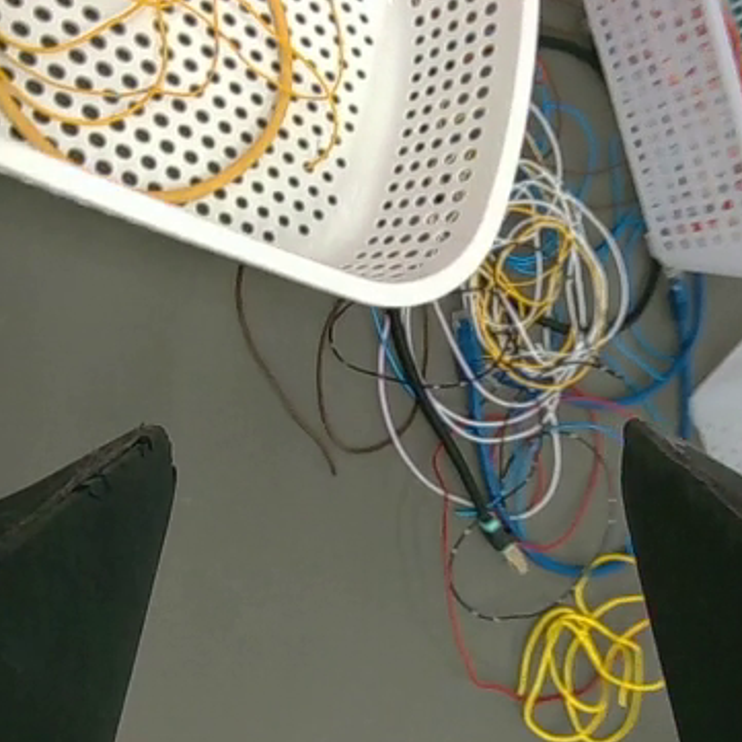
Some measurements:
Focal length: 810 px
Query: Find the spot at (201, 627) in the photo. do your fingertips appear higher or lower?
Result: higher
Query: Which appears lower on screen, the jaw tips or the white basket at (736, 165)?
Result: the jaw tips
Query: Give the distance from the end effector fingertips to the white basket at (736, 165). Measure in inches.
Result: 16.1 inches
